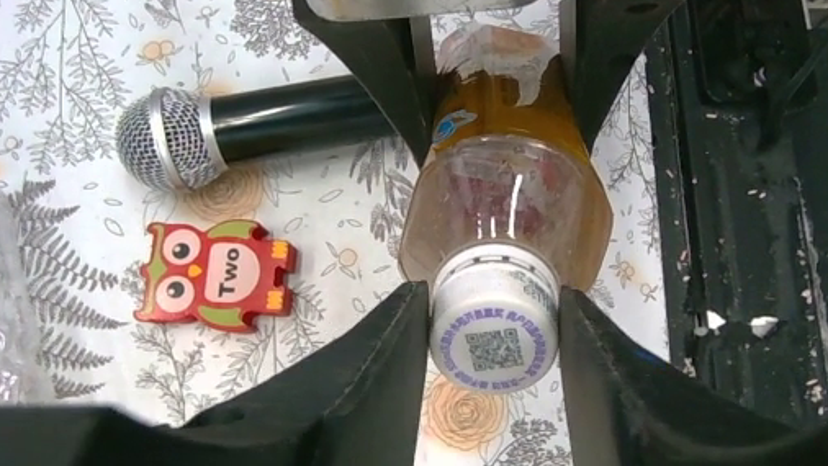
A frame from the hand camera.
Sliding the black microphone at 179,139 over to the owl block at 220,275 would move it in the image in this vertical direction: down.
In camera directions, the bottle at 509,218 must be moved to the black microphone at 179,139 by 6 inches to the left, 1 inch up and 5 inches forward.
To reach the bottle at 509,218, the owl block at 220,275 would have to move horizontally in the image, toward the right.
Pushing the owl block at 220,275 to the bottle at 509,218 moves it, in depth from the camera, closer
